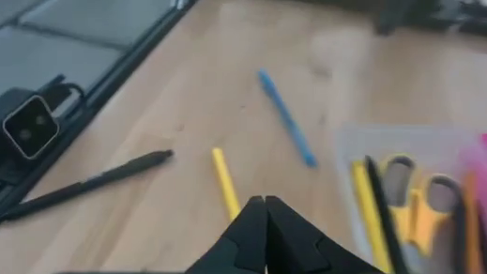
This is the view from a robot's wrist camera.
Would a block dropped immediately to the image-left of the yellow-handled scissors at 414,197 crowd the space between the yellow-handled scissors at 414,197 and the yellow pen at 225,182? yes
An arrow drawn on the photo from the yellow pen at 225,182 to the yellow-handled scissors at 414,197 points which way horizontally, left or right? right
